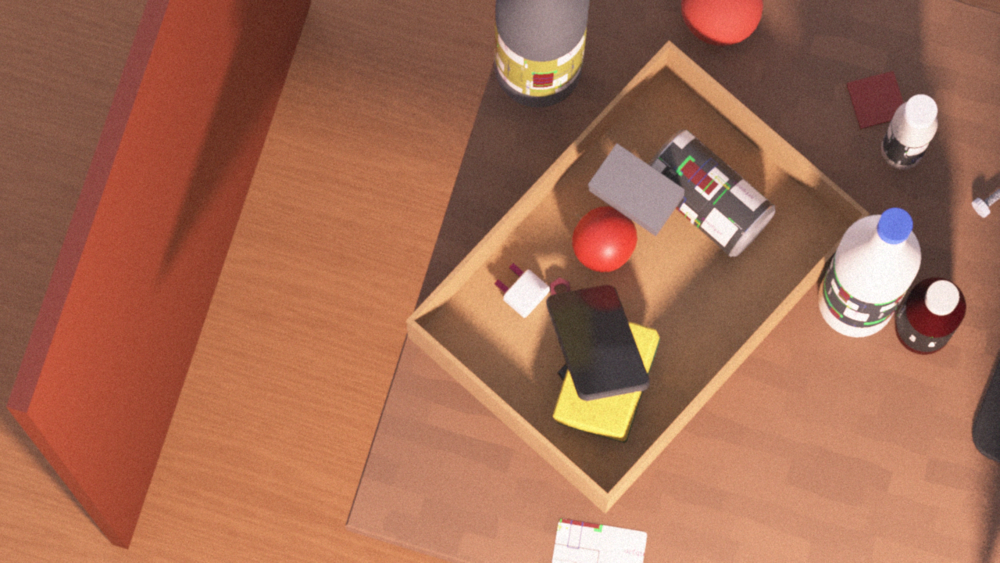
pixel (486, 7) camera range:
3.9 m.
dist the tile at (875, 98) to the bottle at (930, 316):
0.3 m.
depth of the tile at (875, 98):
3.2 m.
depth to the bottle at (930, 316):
3.0 m.
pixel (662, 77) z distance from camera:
3.2 m.
